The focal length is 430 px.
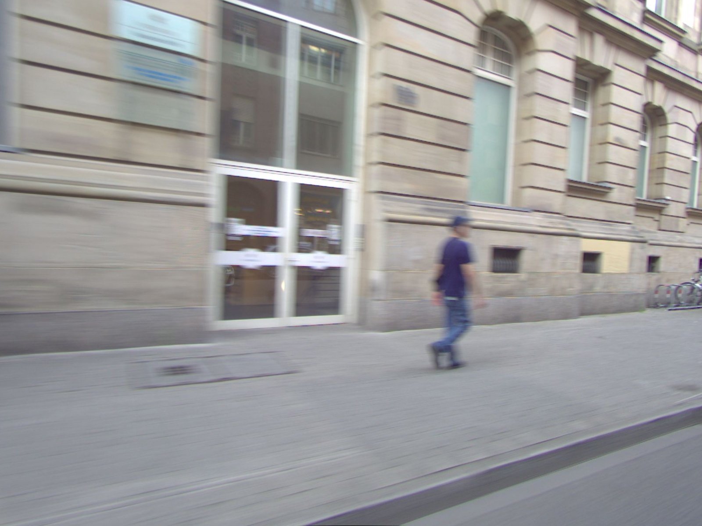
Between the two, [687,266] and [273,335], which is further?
[687,266]

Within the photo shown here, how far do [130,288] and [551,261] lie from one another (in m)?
7.93

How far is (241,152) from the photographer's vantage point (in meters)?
6.44

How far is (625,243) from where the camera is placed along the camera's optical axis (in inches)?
429

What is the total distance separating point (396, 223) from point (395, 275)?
81 cm

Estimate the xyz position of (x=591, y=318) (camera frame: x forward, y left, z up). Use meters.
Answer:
(9.02, -5.05, -1.11)

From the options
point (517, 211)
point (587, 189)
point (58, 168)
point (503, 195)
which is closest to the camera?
point (58, 168)

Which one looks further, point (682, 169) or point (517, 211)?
point (682, 169)

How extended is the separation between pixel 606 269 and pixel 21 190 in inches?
450

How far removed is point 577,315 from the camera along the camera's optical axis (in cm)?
926

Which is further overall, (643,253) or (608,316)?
(643,253)

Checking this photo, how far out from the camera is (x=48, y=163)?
4.83m

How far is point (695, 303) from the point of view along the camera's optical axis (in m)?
12.7

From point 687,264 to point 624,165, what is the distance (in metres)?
5.40

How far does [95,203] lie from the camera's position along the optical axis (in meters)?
4.93

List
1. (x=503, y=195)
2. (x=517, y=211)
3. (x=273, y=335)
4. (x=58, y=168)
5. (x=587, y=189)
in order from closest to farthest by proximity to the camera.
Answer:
(x=58, y=168), (x=273, y=335), (x=517, y=211), (x=503, y=195), (x=587, y=189)

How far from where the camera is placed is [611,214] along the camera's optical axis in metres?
11.0

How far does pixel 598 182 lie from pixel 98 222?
10542mm

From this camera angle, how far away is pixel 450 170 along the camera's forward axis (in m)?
7.90

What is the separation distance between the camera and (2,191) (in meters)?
4.50

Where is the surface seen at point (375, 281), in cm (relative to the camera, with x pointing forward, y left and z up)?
(702, -39, -29)

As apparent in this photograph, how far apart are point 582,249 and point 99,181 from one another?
10152mm

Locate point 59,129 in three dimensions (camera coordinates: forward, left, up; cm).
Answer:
(499, 335, 147)
